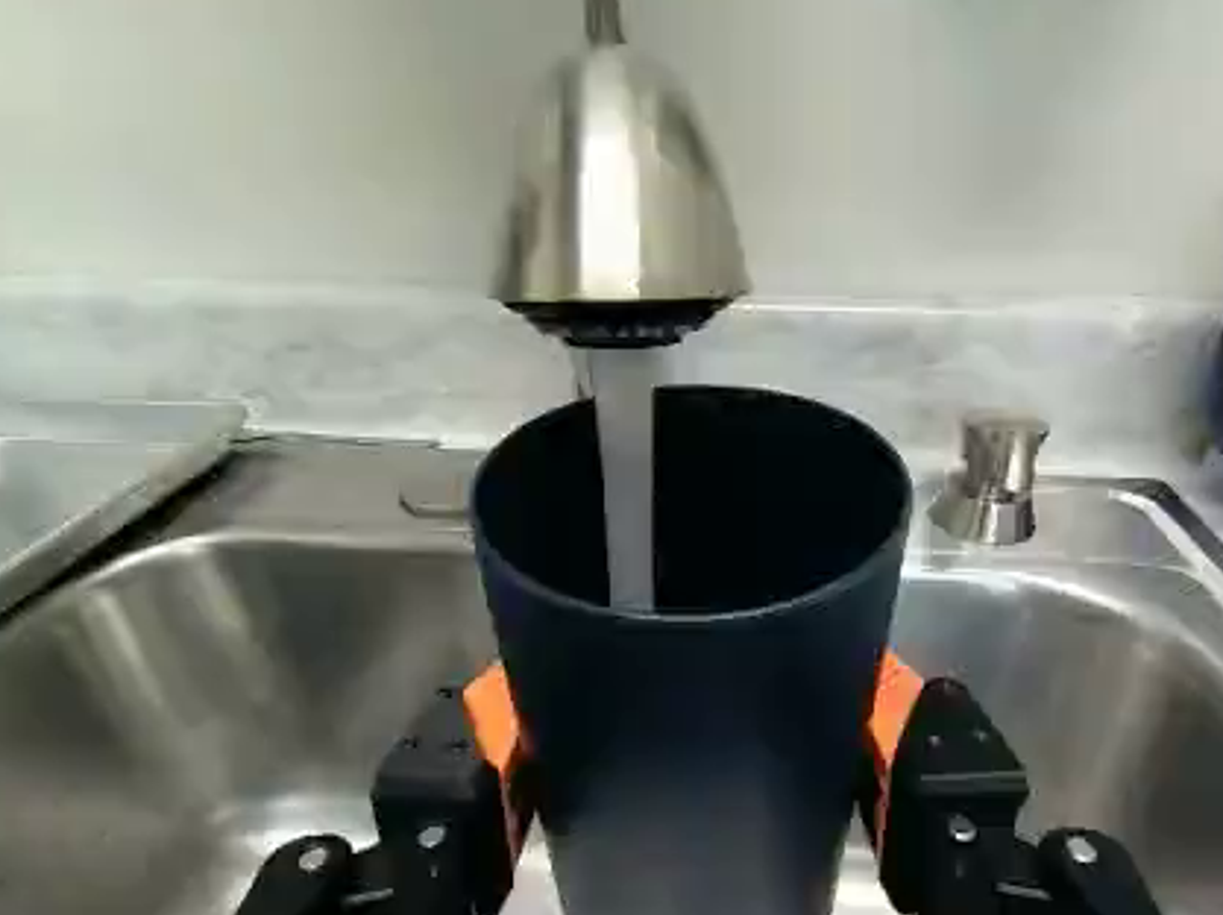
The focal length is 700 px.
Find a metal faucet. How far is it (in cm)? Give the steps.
Pixel: (986, 502)
Opposite edges: (979, 540), (998, 412)
Size in the image = √((998 - 979)² + (540 - 412)²) = 129 px
Real size ≈ 6.3 cm
Distance = focal length × real size / size in the image = 700 × 6.3 / 129 = 34.2 cm
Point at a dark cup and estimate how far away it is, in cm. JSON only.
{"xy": [699, 722], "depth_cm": 9.4}
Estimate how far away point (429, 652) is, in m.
0.393
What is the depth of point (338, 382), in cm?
46.4
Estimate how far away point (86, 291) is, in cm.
45.5
